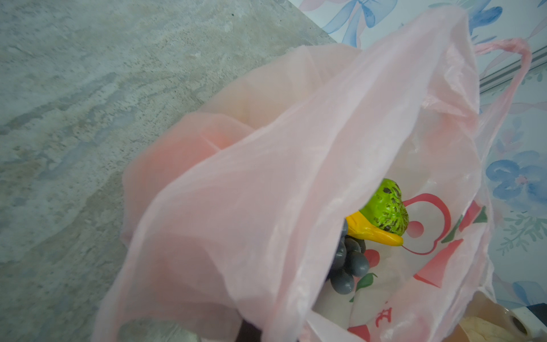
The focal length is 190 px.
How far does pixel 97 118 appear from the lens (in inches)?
5.08

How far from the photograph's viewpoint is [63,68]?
127 mm

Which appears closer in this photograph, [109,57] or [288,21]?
[109,57]

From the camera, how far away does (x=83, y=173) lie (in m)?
0.117

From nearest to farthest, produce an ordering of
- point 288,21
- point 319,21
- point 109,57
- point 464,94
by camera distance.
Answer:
point 109,57 < point 464,94 < point 288,21 < point 319,21

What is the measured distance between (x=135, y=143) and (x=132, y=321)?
0.349 feet

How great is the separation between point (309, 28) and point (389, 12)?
199 mm

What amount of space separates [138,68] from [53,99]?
58mm

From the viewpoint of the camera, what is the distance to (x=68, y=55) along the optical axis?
130 mm

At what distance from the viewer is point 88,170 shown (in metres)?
0.119

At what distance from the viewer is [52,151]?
113 millimetres

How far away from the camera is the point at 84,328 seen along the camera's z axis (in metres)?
0.100

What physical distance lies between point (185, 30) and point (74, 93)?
11.7 cm

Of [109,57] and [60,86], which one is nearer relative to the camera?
[60,86]

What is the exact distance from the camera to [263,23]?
0.899 ft

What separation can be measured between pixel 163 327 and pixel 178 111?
0.145 metres

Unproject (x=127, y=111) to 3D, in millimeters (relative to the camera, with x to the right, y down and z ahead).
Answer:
(-105, -44, 141)

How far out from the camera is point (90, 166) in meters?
0.120

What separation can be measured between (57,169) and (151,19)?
0.145 metres

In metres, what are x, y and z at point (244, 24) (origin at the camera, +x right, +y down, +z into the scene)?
(-0.033, -0.182, 0.247)

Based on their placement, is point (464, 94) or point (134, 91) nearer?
point (134, 91)

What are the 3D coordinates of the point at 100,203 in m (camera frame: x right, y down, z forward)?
(-0.104, 0.016, 0.118)

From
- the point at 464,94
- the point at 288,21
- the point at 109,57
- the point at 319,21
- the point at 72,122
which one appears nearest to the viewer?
the point at 72,122
